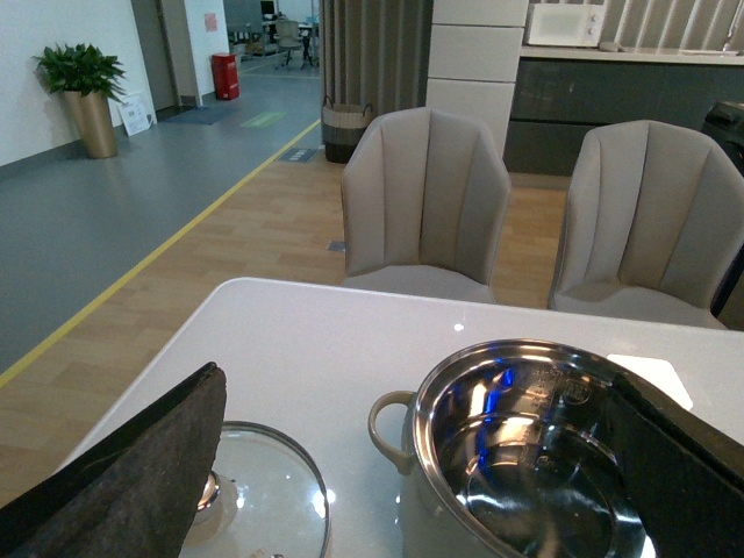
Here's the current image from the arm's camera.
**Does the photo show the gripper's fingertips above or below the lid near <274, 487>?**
above

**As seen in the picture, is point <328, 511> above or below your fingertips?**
below

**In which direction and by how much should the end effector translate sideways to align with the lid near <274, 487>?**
left: 0.109 m

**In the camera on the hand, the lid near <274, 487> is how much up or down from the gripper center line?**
down: 0.356 m

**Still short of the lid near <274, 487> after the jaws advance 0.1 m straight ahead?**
yes

